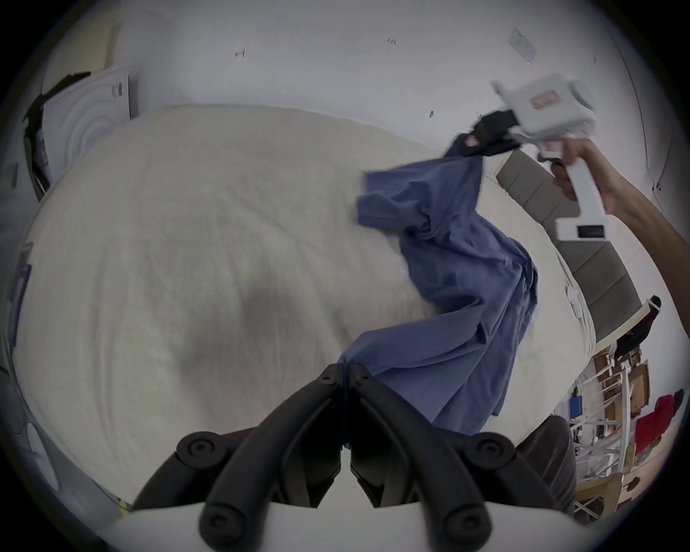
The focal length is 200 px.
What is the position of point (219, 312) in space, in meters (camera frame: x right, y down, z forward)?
(-0.119, 0.033, 0.168)

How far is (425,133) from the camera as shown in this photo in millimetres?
882

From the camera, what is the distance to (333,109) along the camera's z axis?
0.75 meters

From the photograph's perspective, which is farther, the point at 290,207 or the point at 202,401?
the point at 290,207

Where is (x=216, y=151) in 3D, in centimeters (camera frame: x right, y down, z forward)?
(-26.2, -25.6, 31.2)

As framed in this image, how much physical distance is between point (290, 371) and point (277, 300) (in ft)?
0.23

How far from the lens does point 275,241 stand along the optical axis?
0.23m

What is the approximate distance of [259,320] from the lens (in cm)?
17.8

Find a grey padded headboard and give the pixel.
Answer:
(598, 269)

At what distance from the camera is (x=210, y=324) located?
6.28 inches

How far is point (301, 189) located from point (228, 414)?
0.30 metres

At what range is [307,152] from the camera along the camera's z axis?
38.2cm

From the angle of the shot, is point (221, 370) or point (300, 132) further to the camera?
point (300, 132)

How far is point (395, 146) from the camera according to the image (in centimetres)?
63.2

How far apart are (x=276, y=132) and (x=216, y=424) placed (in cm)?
59.9

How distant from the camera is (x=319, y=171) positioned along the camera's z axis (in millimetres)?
344

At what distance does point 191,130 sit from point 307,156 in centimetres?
38.1

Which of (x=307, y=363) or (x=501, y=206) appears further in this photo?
(x=501, y=206)

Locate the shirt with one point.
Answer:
(459, 299)
